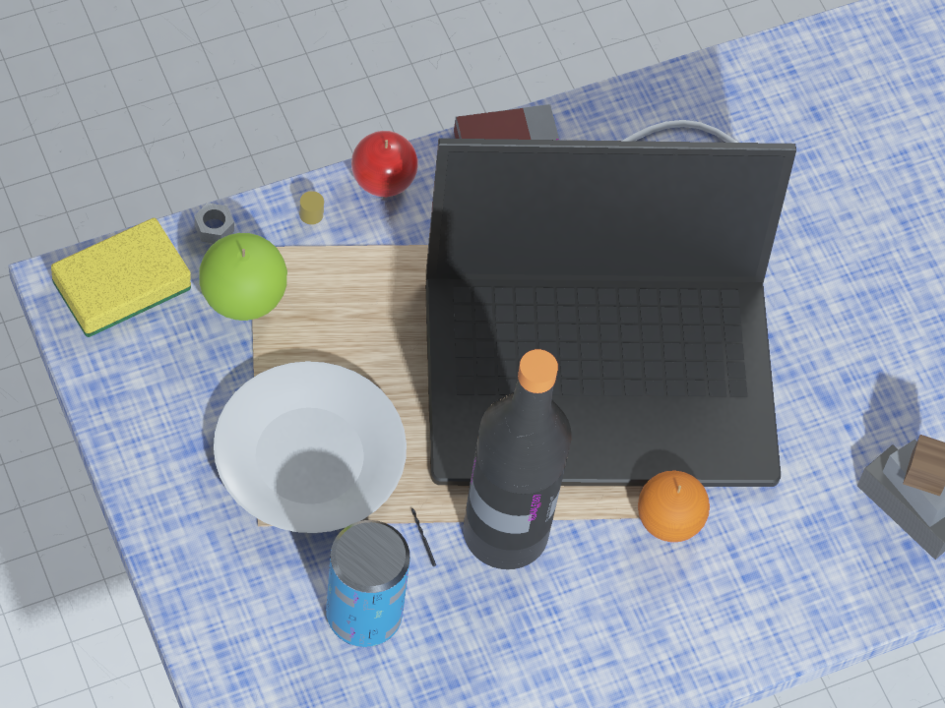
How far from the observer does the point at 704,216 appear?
8.506ft

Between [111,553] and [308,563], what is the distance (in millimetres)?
741

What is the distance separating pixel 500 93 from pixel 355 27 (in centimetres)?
20.0

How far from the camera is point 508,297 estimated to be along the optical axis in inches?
104.17

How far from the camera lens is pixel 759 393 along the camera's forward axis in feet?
8.590

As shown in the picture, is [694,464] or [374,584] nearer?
[374,584]

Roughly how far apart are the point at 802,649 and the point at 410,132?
118.3cm

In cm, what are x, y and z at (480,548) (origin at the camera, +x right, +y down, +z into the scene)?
(0.7, 16.8, 251.0)

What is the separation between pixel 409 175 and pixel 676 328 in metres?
0.284

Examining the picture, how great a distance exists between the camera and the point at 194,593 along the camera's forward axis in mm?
2497

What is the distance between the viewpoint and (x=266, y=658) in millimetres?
2473

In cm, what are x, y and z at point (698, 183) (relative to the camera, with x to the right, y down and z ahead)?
(19.9, -15.0, 255.4)

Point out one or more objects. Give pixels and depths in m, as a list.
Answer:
- laptop (608, 301): 2.652 m
- sponge (121, 276): 2.610 m

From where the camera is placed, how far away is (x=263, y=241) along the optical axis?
2595mm

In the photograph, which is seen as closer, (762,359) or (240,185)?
(762,359)

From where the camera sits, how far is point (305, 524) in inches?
98.97

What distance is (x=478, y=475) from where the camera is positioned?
2417 millimetres
